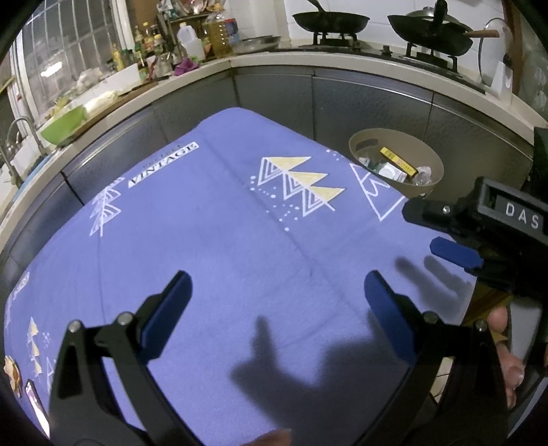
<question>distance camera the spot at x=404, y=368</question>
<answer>It's about 0.129 m away.</answer>
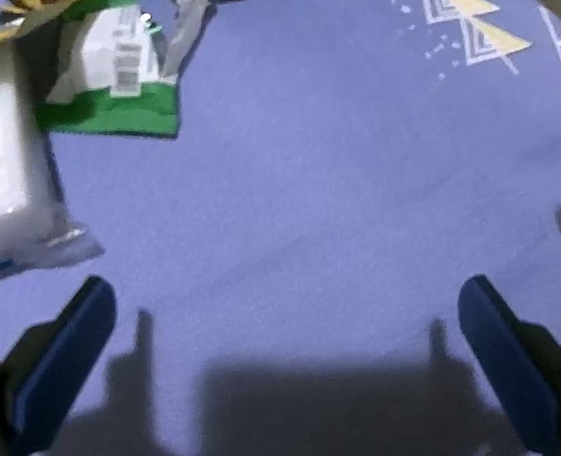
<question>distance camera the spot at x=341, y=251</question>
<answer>It's about 0.160 m away.</answer>
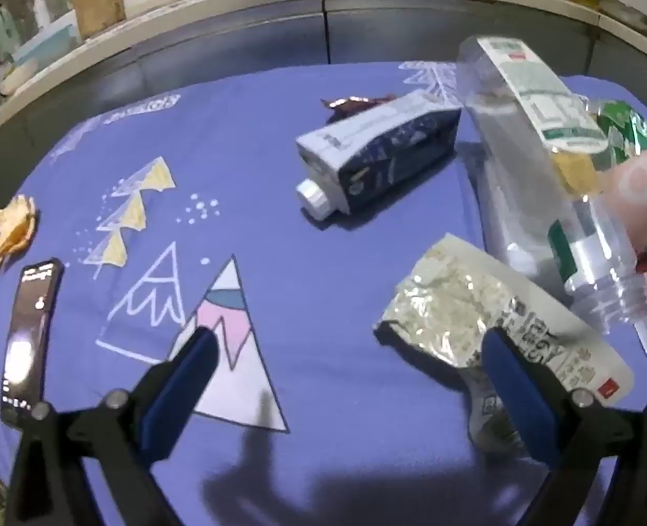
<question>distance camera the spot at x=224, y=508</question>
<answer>It's about 0.125 m away.</answer>
